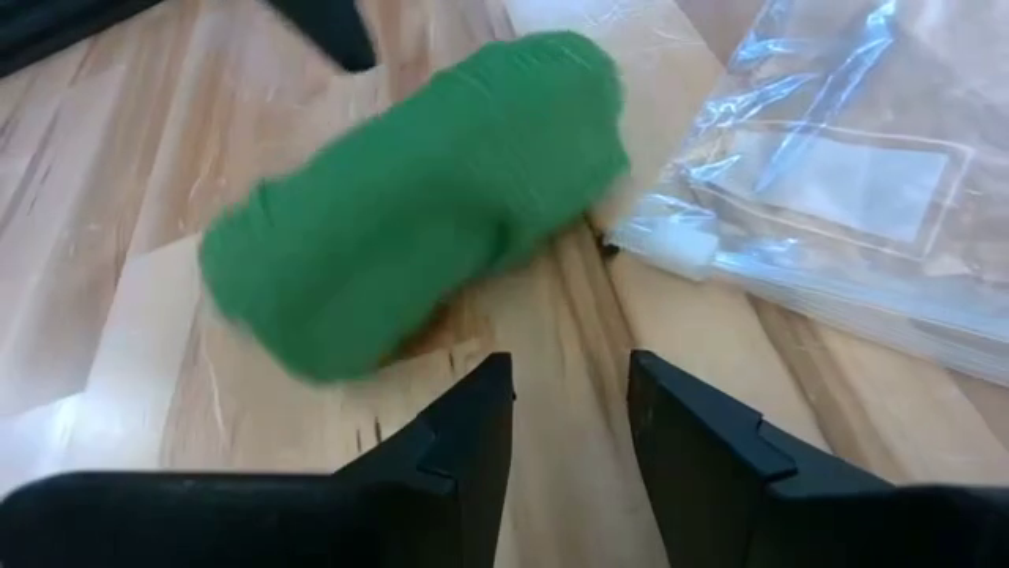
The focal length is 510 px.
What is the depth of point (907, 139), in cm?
11.9
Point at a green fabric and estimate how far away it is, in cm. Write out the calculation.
Location: (426, 202)
Edge pixels: (244, 327), (614, 63)
Apparent size = √((614 − 244)² + (327 − 63)²) = 455 px
Actual size ≈ 10.2 cm
Distance = focal length × actual size / apparent size = 510 × 10.2 / 455 = 11.4 cm
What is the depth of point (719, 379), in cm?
10.6
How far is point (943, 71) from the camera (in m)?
0.124
